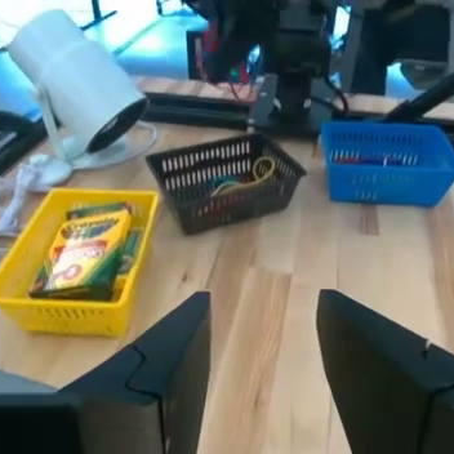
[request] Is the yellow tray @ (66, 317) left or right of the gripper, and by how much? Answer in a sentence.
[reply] Compared with the fingertips, the yellow tray @ (66, 317) sits off to the side by 142 mm left.
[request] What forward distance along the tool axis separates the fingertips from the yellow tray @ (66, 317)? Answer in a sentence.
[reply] The approach-axis offset between the TCP and the yellow tray @ (66, 317) is 193 mm.
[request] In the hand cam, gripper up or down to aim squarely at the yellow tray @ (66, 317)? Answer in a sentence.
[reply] Going by the hand-eye camera, the hand must shift toward the yellow tray @ (66, 317) down.
